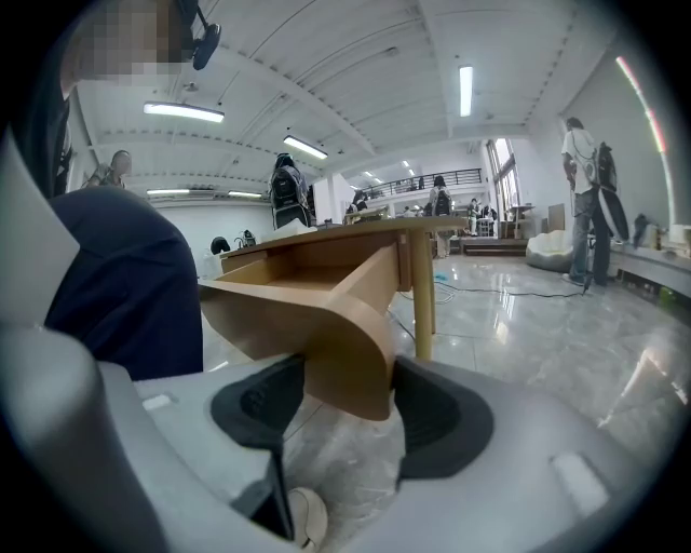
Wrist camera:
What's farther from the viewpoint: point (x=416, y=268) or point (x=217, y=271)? point (x=217, y=271)
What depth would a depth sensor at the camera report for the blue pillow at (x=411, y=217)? not in the image
